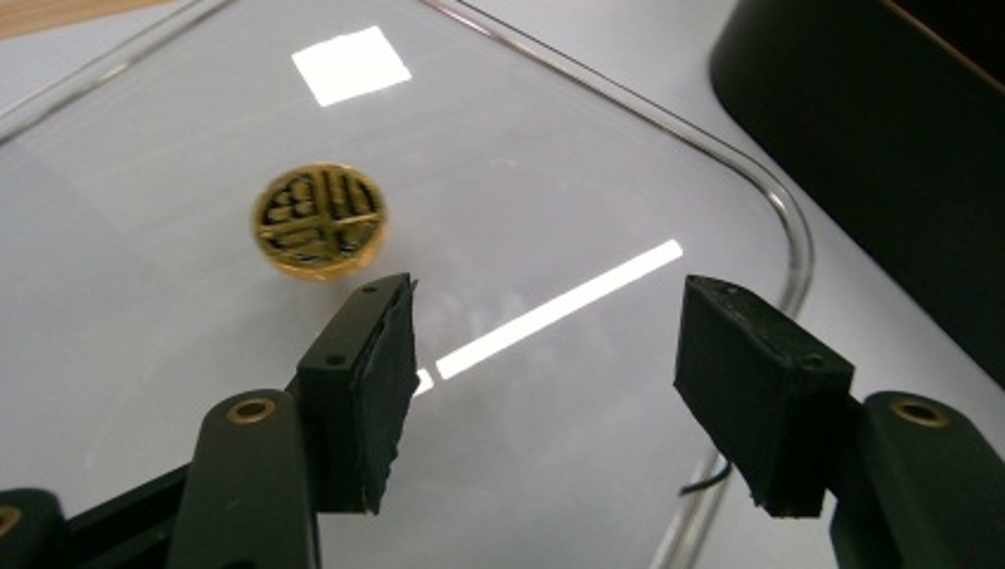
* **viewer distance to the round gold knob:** 5 in
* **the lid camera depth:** 8 in
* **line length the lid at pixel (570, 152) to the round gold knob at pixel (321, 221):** 4 in
